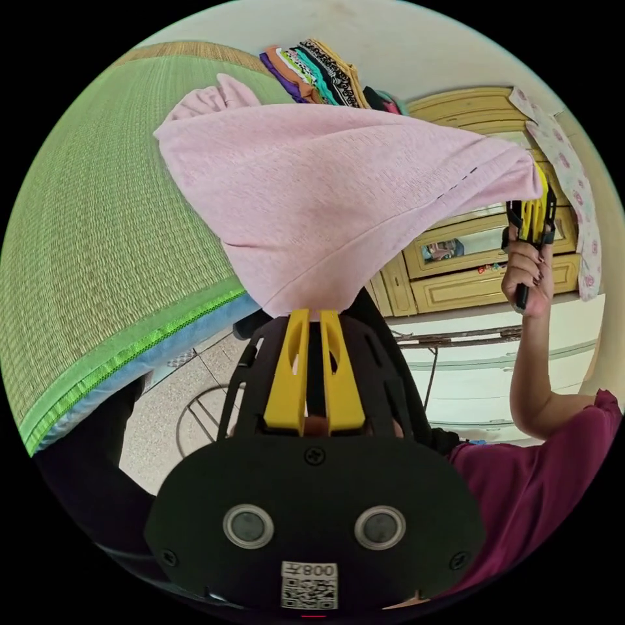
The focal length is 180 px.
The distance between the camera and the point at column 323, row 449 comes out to 4.9 centimeters.
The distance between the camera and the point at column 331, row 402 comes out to 6.8 centimeters.
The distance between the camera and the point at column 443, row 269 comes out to 140.1 centimeters.
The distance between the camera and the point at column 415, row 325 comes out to 171.1 centimeters.
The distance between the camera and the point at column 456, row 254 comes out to 133.6 centimeters.
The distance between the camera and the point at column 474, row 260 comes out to 119.3 centimeters.
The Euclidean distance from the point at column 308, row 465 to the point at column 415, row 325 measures 194.8 centimeters.
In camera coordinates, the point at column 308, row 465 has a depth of 4.4 centimeters.
